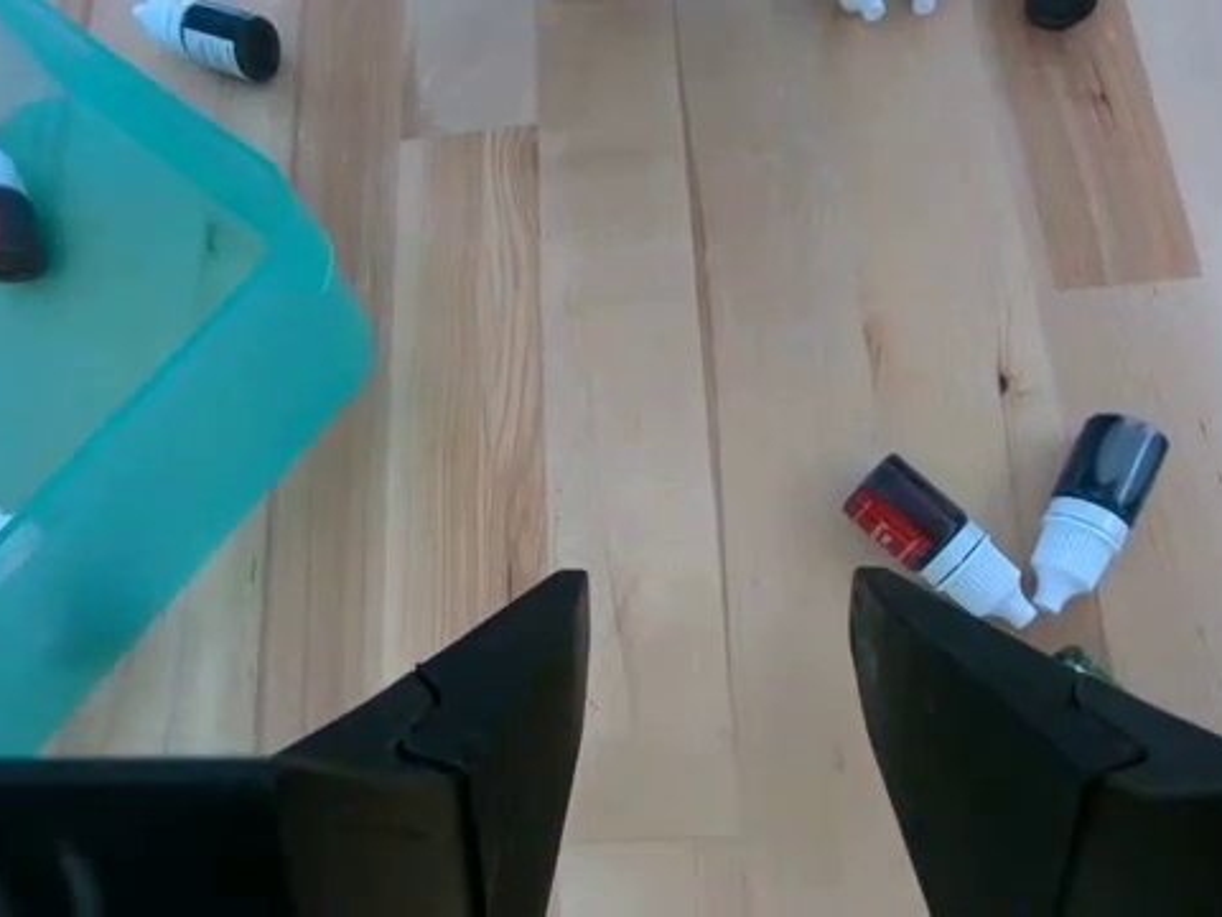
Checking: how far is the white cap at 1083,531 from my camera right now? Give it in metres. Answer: 0.187 m
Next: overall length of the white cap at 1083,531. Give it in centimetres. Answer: 2.7 cm
